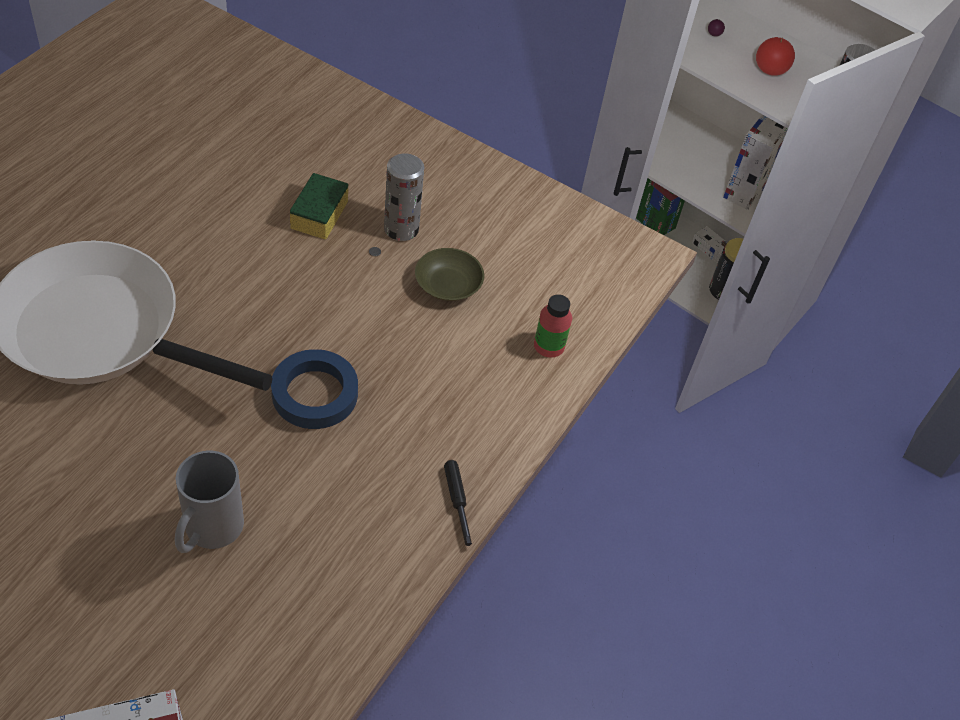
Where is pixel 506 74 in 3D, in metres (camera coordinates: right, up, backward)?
(0.073, 0.786, -3.211)

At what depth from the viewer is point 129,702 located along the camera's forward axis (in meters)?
1.124

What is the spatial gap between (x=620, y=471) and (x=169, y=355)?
1.185m

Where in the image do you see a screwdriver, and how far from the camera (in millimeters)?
(457,496), 1465 millimeters

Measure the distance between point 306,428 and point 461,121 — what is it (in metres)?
1.716

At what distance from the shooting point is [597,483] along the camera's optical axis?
2.425m

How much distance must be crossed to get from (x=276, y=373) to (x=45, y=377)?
0.983 feet

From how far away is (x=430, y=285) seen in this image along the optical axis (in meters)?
1.693

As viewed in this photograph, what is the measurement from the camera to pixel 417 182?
1.657 metres

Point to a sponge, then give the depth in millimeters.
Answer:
(319,206), 1720 millimeters

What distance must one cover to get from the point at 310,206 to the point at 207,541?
55.5cm

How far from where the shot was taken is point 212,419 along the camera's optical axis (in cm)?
152.0

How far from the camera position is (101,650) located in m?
1.316

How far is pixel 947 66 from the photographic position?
323.6 cm

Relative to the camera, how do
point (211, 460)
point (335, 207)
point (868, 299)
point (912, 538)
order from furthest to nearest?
point (868, 299), point (912, 538), point (335, 207), point (211, 460)

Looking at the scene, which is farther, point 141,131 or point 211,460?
point 141,131

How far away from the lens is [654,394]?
8.475 feet

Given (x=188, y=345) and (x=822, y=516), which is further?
(x=822, y=516)

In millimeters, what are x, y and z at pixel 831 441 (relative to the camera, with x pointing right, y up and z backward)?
(770, -178, -2553)
